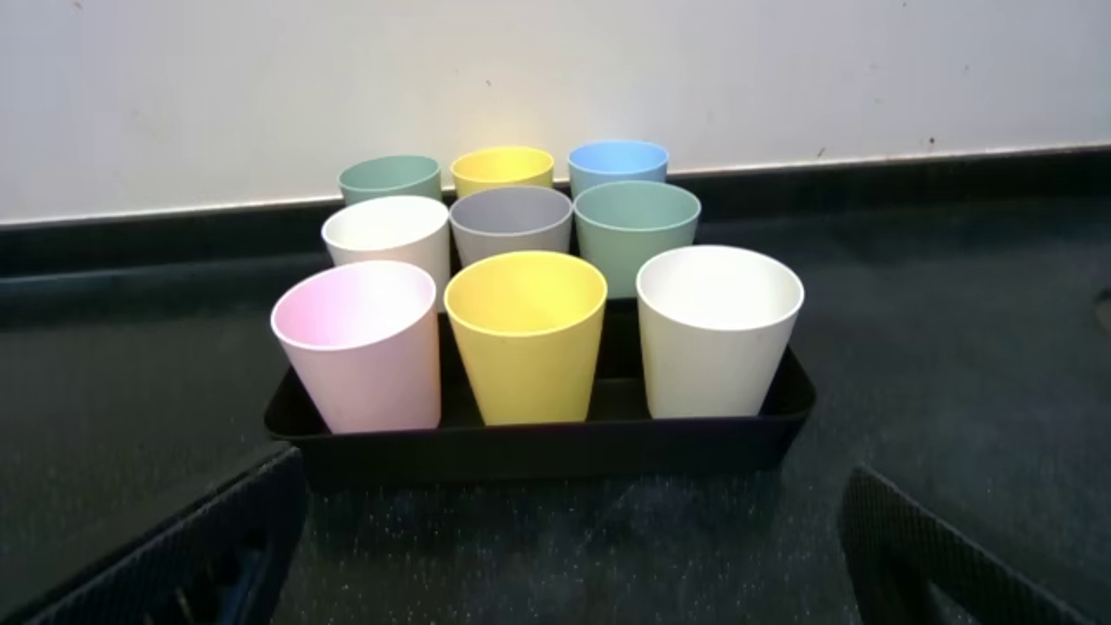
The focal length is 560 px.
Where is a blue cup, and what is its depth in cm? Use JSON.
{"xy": [634, 157], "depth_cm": 42.9}
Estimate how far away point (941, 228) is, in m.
0.483
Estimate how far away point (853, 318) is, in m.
0.377
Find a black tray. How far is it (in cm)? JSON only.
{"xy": [622, 443], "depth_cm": 26.0}
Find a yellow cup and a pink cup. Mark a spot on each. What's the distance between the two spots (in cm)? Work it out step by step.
Yellow cup: pixel (526, 296), depth ≈ 29.5 cm
Pink cup: pixel (353, 320), depth ≈ 29.1 cm
Difference in the image plane ≈ 9.1 cm
Depth difference = 29.5 − 29.1 = 0.4 cm
Total distance = √(difference in the image plane² + depth difference²) = √(9.1² + 0.4²) = 9.1 cm
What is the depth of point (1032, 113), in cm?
48.8
